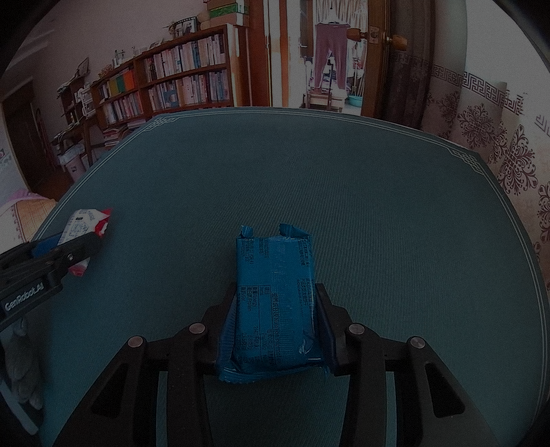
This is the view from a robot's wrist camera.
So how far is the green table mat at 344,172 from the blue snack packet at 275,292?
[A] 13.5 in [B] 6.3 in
B
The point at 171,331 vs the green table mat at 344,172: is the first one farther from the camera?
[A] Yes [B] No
B
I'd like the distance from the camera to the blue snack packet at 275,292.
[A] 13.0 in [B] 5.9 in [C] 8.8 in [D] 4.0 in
D
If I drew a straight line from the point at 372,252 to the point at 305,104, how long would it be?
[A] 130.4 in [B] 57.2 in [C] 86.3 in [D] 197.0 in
A
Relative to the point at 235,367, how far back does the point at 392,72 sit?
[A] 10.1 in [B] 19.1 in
B
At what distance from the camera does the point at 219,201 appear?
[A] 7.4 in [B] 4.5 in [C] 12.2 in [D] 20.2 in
A
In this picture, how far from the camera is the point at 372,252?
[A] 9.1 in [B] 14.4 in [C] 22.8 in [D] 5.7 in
D
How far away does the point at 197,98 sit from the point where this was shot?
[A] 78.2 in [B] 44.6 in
B
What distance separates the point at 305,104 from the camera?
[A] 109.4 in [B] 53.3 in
A
